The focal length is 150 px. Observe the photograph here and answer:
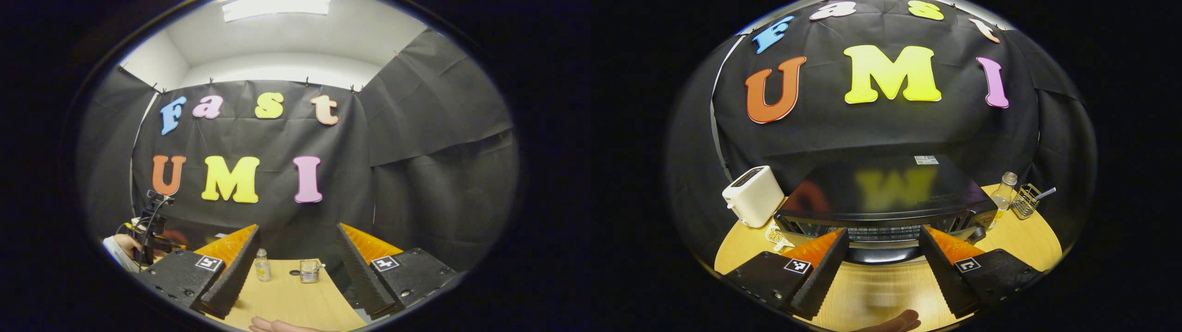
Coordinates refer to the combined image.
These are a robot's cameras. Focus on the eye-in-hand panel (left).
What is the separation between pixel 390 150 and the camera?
71.0 cm

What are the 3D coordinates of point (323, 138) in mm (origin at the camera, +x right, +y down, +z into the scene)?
(173, -219, 918)

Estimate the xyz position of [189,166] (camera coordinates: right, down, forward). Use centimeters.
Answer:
(-68.3, -1.8, 76.7)

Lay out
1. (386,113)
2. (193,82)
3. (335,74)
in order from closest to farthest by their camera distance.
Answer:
(386,113), (193,82), (335,74)

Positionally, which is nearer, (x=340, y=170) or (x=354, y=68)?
(x=340, y=170)

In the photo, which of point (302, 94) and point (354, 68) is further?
point (354, 68)

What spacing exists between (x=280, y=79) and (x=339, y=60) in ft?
3.076

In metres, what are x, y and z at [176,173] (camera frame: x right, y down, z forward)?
(-0.780, 0.029, 0.735)

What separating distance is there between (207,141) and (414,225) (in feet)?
4.203

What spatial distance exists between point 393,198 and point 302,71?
1.372 m

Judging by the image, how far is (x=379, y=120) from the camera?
810mm

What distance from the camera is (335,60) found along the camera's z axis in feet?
4.140

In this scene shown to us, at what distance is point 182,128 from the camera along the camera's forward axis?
788mm

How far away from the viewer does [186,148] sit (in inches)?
30.99

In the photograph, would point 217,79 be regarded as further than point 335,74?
No

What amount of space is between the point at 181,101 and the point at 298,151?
104.2cm

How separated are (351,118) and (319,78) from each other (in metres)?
0.551

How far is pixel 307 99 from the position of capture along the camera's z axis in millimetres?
981

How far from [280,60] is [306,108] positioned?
0.875m

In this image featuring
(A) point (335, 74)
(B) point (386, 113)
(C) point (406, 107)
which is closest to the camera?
(C) point (406, 107)

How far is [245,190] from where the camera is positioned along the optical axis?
80.2 centimetres

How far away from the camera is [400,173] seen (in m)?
0.632

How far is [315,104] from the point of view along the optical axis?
3.171ft
